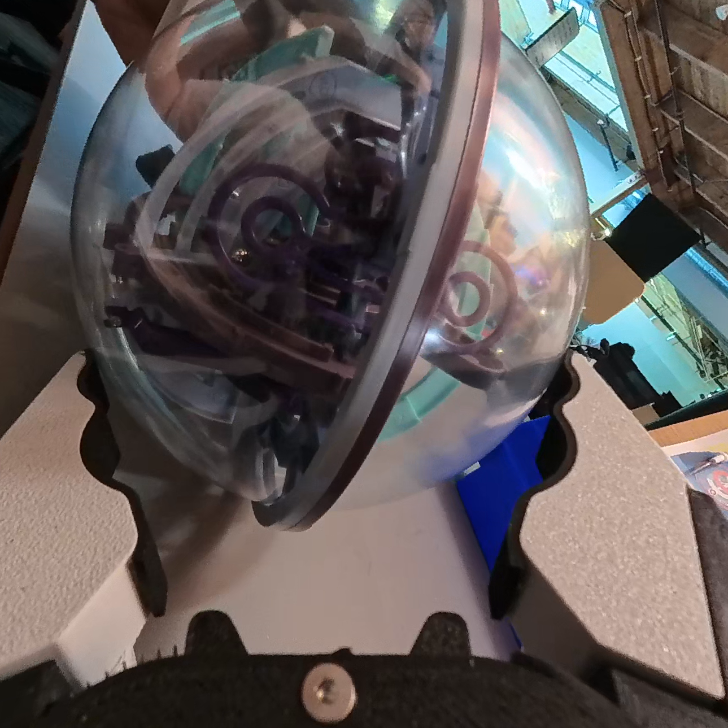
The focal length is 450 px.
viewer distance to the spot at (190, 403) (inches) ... 3.9
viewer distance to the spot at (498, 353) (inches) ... 3.9
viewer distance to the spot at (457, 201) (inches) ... 3.0
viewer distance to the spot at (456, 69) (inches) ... 3.1
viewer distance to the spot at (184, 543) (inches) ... 5.8
